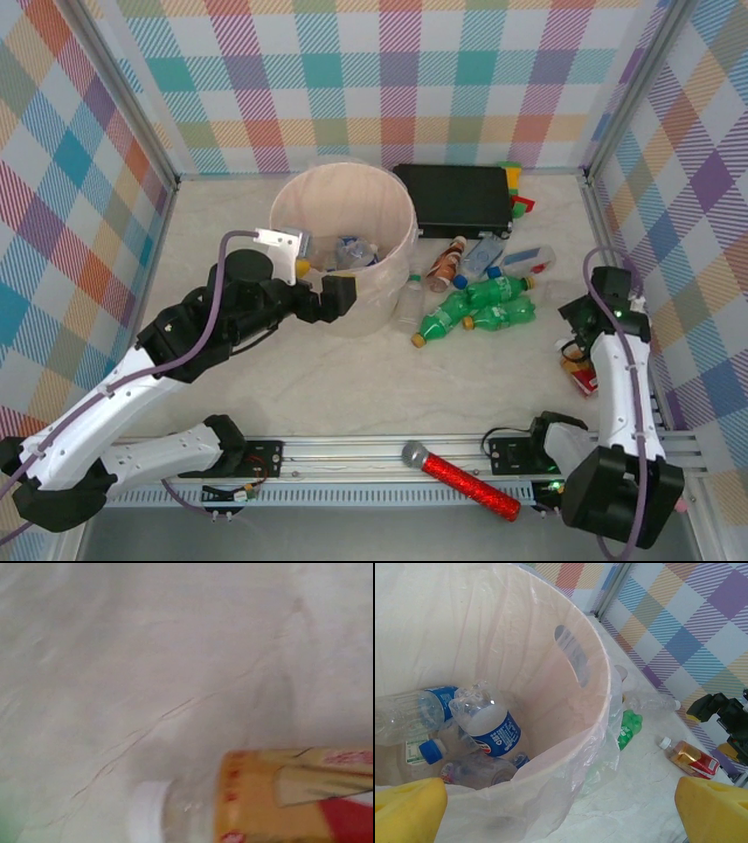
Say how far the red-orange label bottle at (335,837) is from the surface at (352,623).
4.0in
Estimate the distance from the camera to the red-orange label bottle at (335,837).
5.2in
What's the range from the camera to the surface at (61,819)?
8.4in
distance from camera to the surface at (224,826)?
5.7in
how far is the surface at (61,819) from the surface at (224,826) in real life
4.1in
